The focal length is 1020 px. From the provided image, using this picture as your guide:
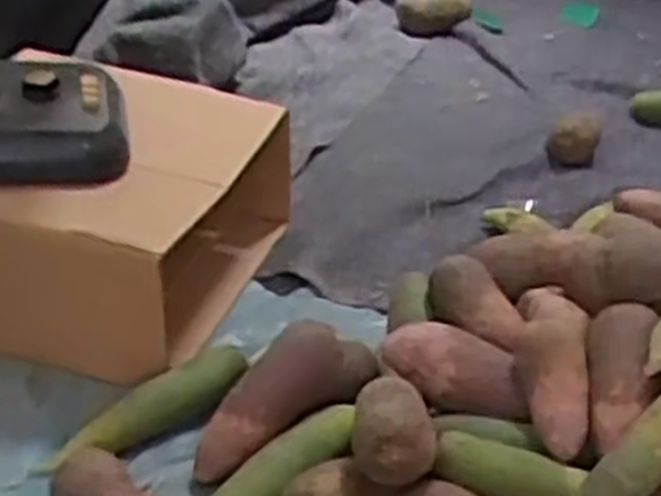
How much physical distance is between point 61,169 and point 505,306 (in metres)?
0.48

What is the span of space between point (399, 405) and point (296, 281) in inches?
16.02

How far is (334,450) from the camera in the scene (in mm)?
970

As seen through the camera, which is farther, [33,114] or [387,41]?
[387,41]

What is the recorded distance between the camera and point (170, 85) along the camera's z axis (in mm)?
1283

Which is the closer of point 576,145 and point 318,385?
point 318,385

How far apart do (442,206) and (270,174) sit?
0.25 m

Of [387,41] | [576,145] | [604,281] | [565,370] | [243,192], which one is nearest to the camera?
[565,370]

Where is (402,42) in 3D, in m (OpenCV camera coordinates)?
(0.139, -0.396, 1.994)

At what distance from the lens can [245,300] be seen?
121.1cm

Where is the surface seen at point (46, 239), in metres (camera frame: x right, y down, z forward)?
(-0.273, -0.007, 1.018)

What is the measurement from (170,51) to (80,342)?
56.4 centimetres

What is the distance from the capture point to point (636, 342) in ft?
3.24

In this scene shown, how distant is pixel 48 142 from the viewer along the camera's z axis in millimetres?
1088

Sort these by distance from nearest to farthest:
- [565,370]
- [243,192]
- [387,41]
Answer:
[565,370], [243,192], [387,41]

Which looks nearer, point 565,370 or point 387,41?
point 565,370

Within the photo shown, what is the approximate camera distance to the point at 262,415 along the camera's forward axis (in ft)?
3.07

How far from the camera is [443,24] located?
2030 millimetres

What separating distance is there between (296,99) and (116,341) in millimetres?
729

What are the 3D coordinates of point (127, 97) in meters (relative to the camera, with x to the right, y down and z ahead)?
(-0.254, -0.188, 1.326)

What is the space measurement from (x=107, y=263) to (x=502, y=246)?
449 millimetres

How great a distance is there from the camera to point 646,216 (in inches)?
50.21

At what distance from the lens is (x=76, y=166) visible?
1105 millimetres
